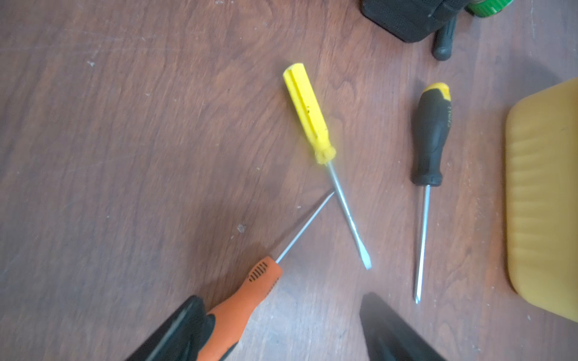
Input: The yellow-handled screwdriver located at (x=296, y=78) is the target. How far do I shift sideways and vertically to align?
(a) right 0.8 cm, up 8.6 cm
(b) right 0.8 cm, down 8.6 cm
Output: a
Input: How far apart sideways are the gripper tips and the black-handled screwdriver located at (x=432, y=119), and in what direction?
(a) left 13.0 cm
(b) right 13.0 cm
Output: b
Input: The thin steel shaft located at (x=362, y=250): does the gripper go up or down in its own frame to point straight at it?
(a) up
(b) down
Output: b
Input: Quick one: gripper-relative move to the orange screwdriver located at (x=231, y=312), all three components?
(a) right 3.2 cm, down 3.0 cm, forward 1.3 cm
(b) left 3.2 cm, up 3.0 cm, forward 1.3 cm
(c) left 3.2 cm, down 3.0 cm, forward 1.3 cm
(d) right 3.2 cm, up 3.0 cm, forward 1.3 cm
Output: c
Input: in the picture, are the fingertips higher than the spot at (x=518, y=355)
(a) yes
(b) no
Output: a
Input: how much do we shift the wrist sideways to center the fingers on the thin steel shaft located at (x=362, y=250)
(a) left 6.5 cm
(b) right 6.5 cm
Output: b
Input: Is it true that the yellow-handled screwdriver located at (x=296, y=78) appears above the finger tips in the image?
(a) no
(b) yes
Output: b
